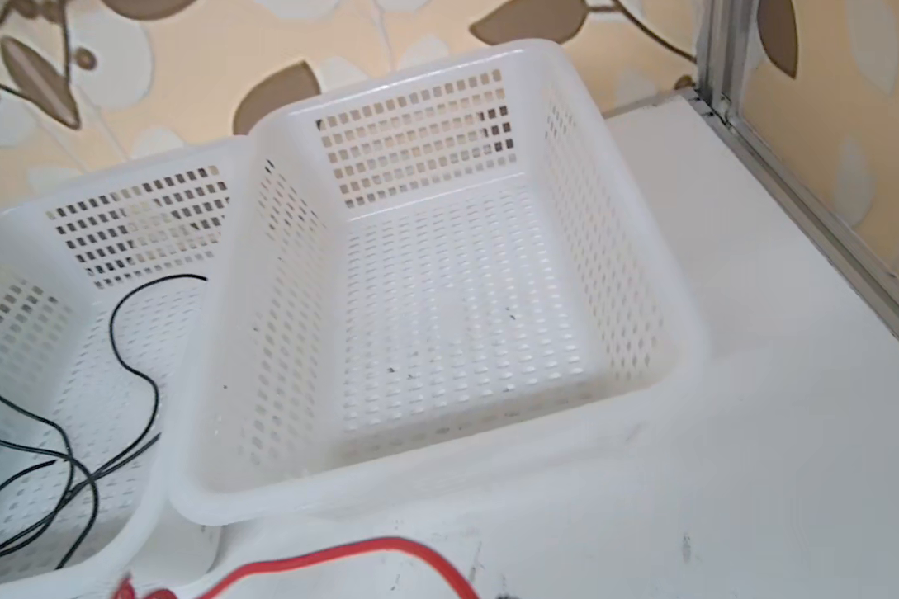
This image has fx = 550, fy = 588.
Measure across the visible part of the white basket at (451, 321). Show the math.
True span ≈ 26.2 cm
Edge pixels: (187, 346), (651, 218)
Span in pixels = √((651 − 187)² + (346 − 218)²) = 481 px
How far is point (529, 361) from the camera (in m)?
0.38
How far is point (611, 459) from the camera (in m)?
0.33
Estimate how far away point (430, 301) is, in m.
0.44
